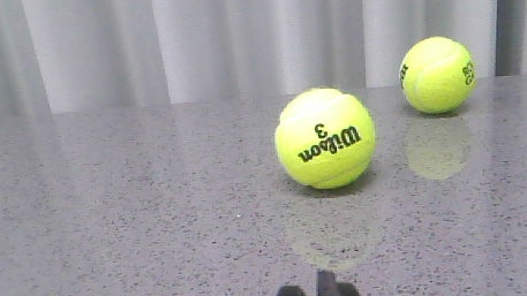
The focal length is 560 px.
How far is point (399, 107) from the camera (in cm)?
56.8
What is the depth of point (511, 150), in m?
0.427
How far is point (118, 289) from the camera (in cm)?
30.1
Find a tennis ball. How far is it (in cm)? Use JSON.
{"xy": [436, 69], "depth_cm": 49.2}
